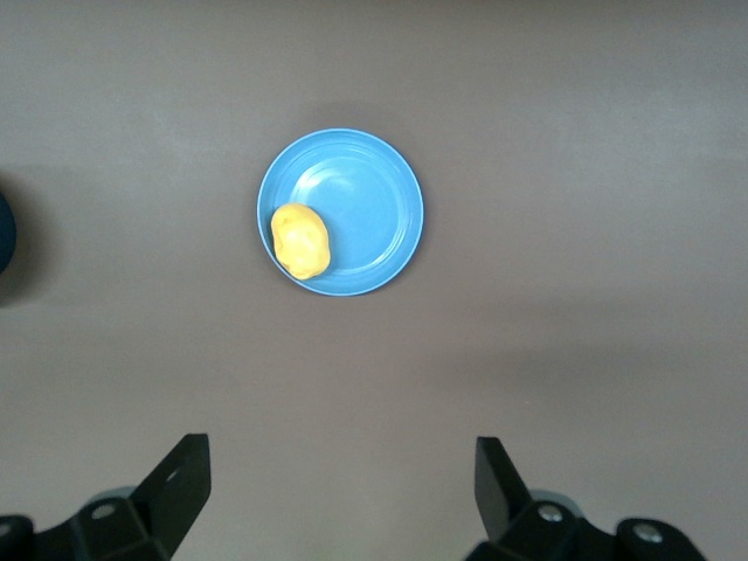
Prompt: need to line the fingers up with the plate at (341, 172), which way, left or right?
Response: left

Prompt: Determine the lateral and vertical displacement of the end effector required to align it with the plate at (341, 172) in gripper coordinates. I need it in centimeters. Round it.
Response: left by 3 cm; up by 15 cm

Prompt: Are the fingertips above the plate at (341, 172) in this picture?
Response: no

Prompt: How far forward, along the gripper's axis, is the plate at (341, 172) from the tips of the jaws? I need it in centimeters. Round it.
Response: 41 cm

